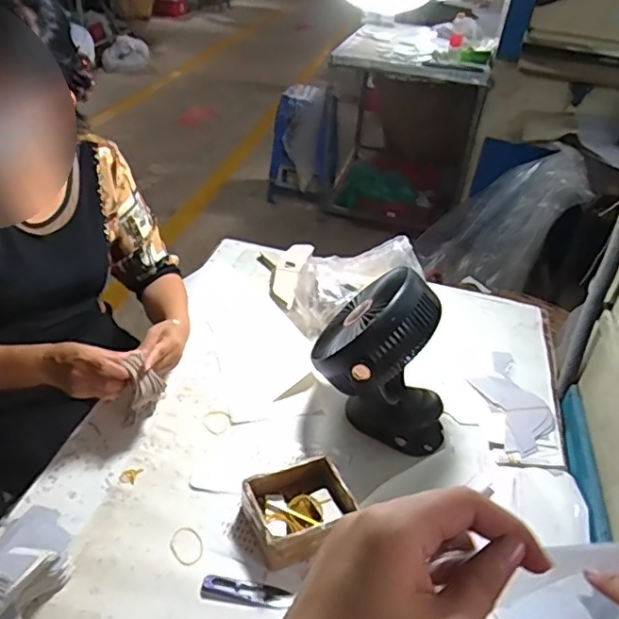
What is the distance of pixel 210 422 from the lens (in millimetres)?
882

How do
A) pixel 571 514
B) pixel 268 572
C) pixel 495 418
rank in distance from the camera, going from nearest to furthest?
pixel 268 572, pixel 571 514, pixel 495 418

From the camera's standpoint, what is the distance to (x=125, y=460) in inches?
32.00

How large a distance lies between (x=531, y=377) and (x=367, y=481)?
0.424m

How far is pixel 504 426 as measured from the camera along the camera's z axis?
2.988ft

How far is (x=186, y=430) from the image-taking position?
0.863 meters

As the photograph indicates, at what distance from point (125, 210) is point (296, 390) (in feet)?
1.481

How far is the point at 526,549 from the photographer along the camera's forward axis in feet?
0.859

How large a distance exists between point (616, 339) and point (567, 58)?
7.100 feet

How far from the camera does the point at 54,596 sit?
0.660m

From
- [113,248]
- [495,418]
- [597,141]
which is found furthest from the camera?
[597,141]

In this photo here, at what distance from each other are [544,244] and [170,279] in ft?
6.100

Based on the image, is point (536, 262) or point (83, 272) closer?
point (83, 272)

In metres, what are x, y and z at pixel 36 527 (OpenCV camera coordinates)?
(-0.300, 0.240, 0.630)

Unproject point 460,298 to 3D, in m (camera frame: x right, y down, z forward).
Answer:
(0.311, -0.022, 1.179)

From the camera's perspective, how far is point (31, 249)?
918 millimetres

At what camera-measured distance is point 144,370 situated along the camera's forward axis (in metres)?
0.793

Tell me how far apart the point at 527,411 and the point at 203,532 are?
53.9 centimetres

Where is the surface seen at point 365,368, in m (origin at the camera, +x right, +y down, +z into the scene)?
(0.073, 0.076, 0.744)

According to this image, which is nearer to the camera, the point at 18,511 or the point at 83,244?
the point at 18,511

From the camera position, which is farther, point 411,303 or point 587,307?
point 587,307

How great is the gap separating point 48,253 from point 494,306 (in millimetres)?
846

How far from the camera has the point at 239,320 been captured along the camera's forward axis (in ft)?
3.898
